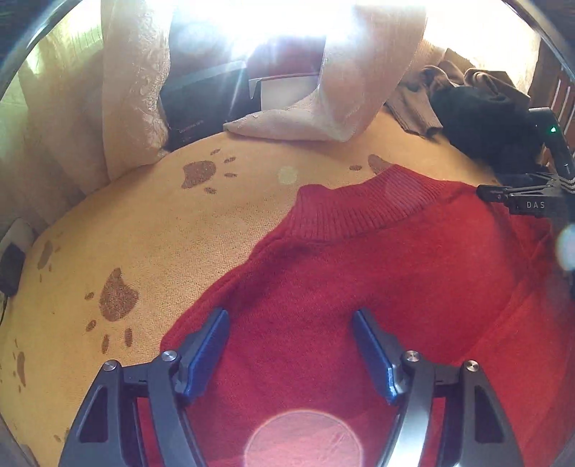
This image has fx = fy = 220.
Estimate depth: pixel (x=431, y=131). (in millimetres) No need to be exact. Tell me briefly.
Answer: Close to 240 millimetres.
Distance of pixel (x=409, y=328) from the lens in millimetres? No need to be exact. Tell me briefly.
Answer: It's about 110 millimetres away.
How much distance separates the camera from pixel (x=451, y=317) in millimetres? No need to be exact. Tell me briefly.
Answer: Maybe 109 millimetres.
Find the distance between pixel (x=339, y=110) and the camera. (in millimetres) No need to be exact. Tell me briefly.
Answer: About 162 millimetres.
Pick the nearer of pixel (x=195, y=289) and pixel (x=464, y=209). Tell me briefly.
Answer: Pixel (x=195, y=289) is closer to the camera.
